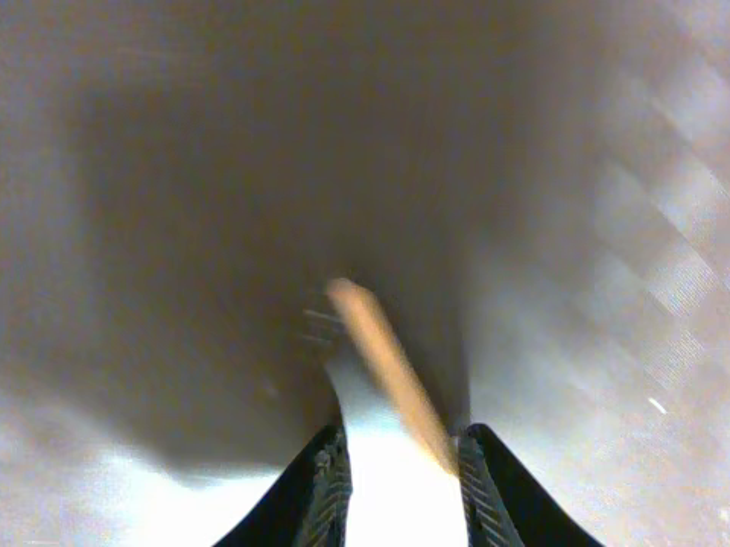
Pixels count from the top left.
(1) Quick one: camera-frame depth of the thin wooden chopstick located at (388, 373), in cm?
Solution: 9.5 centimeters
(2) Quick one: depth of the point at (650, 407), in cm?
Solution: 10.6 centimeters
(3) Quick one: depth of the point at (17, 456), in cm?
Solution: 8.9 centimeters
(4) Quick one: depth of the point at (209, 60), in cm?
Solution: 7.7 centimeters
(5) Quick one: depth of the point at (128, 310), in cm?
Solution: 8.5 centimeters
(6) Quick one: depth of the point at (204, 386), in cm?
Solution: 9.0 centimeters
